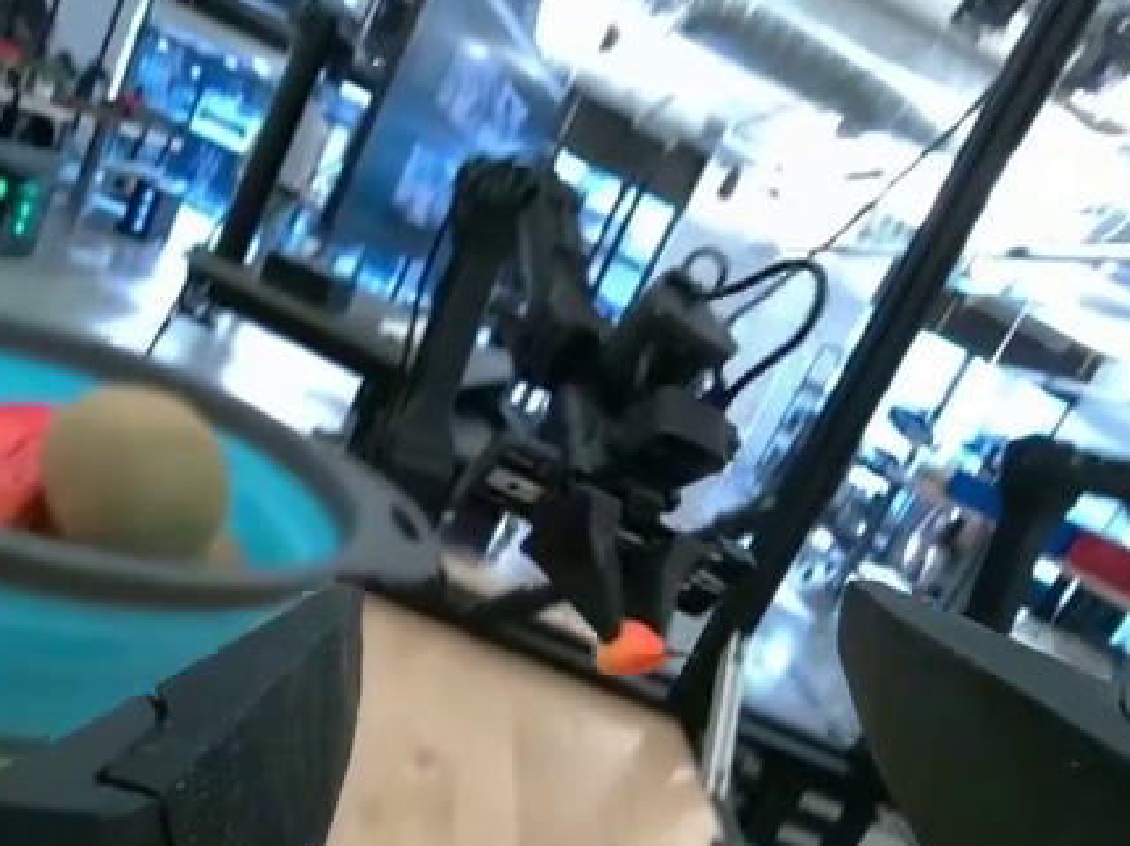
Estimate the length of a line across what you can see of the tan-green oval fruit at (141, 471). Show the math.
Actual size ≈ 5.2 cm
Edge pixels: (40, 471), (227, 471)
Apparent size = 227 - 40 = 187 px
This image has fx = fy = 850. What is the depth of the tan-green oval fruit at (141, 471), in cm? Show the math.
Distance = focal length · actual size / apparent size = 850 · 5.2 / 187 = 23.6 cm
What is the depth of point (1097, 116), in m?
4.552
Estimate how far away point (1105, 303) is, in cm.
519.1
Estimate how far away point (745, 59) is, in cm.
499.1
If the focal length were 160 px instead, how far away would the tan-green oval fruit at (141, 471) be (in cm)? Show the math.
Distance = focal length · actual size / apparent size = 160 · 5.2 / 187 = 4.4 cm
